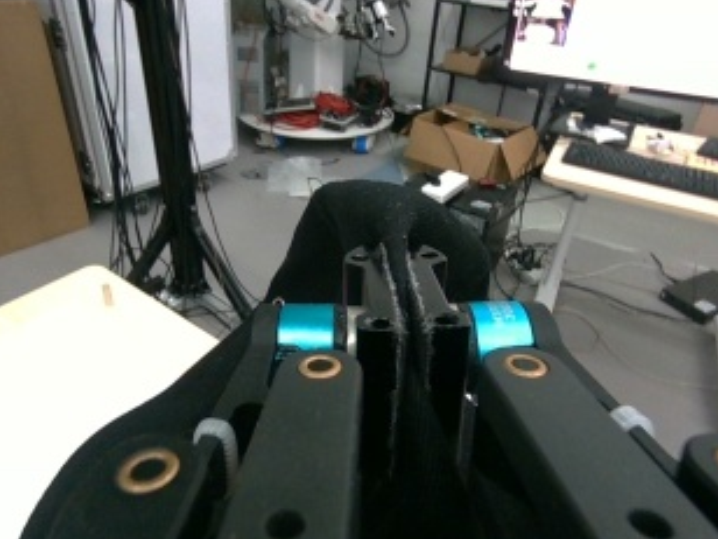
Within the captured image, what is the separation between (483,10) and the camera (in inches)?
122.42

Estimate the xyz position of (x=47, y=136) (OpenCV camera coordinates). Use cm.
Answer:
(-117.5, -50.2, 185.1)

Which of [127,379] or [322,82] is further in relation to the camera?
[322,82]

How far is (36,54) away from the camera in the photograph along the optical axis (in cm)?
170.7

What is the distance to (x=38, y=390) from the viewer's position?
607 mm

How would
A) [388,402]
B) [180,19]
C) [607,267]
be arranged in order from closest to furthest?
1. [388,402]
2. [180,19]
3. [607,267]

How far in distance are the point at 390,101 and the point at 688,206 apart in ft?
8.33

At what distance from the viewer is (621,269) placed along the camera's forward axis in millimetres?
2142

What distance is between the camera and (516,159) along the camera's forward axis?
2.63 m

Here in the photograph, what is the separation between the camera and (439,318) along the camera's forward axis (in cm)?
8.5

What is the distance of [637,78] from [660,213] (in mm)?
436

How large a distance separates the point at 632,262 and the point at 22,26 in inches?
98.16

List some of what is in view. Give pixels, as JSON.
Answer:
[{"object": "hat", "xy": [381, 239]}]

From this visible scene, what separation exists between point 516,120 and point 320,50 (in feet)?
4.14

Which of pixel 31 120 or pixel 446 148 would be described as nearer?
pixel 31 120

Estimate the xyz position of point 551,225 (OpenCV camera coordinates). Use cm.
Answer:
(88.4, -20.5, 236.8)

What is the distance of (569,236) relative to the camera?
1756 mm

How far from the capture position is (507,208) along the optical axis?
1912 millimetres
